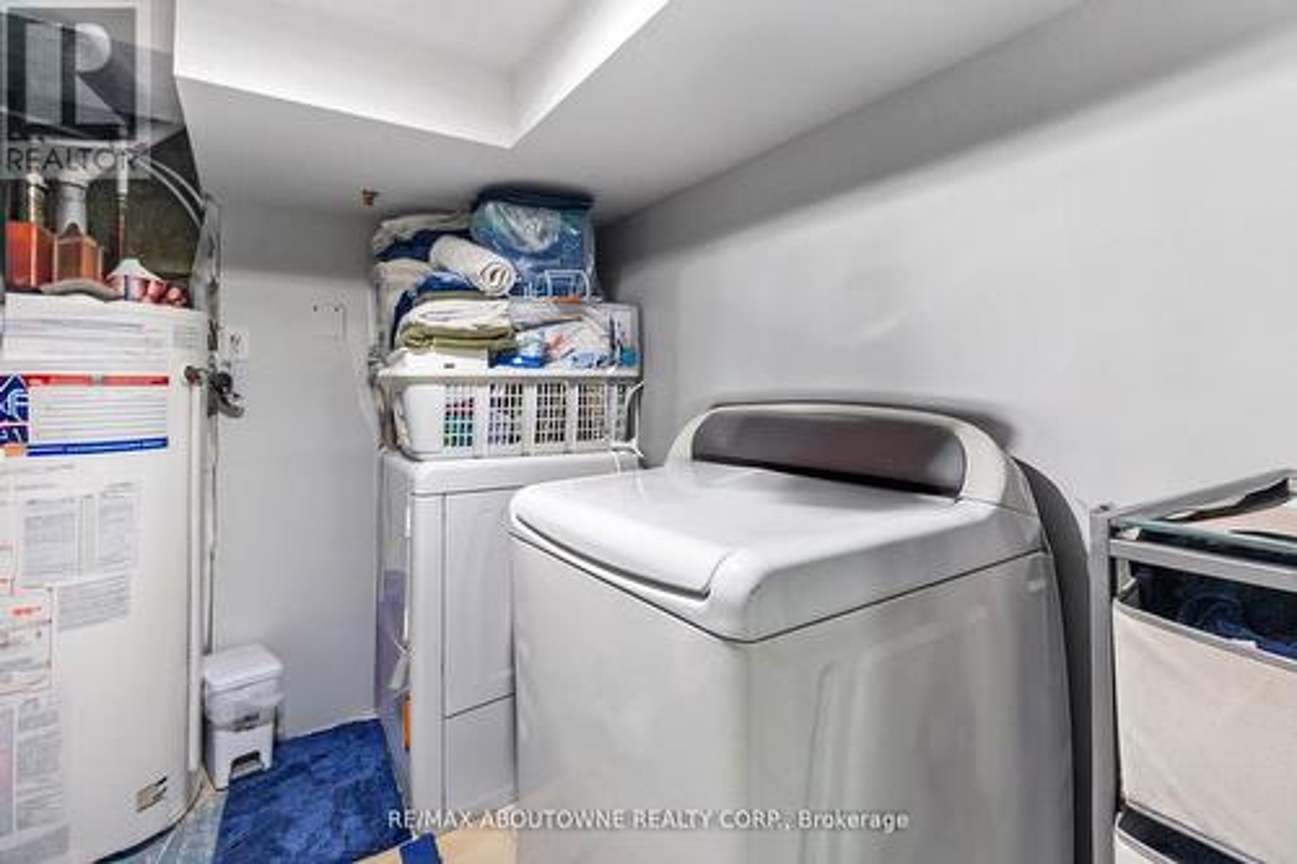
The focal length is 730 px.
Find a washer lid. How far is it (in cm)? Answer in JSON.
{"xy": [789, 512], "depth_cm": 107.8}
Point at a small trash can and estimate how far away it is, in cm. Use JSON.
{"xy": [239, 709], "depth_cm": 182.4}
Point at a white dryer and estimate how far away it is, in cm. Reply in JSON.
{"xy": [455, 621], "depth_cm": 165.4}
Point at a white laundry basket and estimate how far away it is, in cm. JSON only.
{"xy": [512, 413], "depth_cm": 175.7}
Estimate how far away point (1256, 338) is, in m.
0.99
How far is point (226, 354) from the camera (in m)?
1.93
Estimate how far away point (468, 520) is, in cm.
166.7
